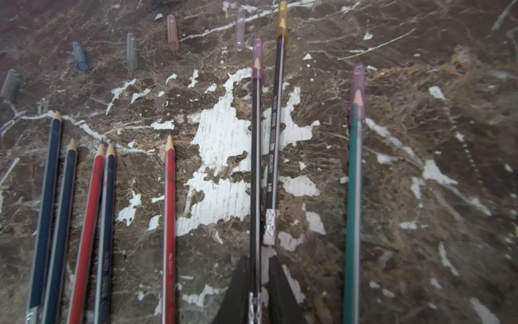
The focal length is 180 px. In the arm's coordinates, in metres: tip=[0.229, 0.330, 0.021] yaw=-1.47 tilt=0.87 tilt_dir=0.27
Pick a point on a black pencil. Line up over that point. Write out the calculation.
Black pencil: at (54, 279)
Going straight down, the gripper lands at: (261, 264)
Offset right in the image ≈ -0.141 m
Offset up in the image ≈ -0.012 m
Image right, in the arm's axes = (cos(yaw), sin(yaw)) = (cos(-1.47), sin(-1.47)) = (0.101, -0.995)
Image up, in the arm's axes = (-sin(yaw), cos(yaw)) = (0.995, 0.101)
Move = offset right × image right + offset up × image up = -0.141 × (0.101, -0.995) + (-0.012) × (0.995, 0.101) = (-0.026, 0.139) m
Goal = tip + move = (0.229, 0.330) + (-0.026, 0.139) = (0.203, 0.469) m
Length of the move = √((-0.026)² + 0.139²) = 0.141 m
Lined up to begin with (within 0.02 m)? 0.141 ≥ 0.02, so no
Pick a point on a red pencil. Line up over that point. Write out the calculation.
Red pencil: at (76, 307)
Going straight down, the gripper lands at: (261, 264)
Offset right in the image ≈ -0.116 m
Offset up in the image ≈ -0.025 m
Image right, in the arm's axes = (cos(yaw), sin(yaw)) = (cos(-1.47), sin(-1.47)) = (0.101, -0.995)
Image up, in the arm's axes = (-sin(yaw), cos(yaw)) = (0.995, 0.101)
Move = offset right × image right + offset up × image up = -0.116 × (0.101, -0.995) + (-0.025) × (0.995, 0.101) = (-0.037, 0.113) m
Goal = tip + move = (0.229, 0.330) + (-0.037, 0.113) = (0.192, 0.443) m
Length of the move = √((-0.037)² + 0.113²) = 0.119 m
Lined up to begin with (within 0.02 m)? 0.119 ≥ 0.02, so no
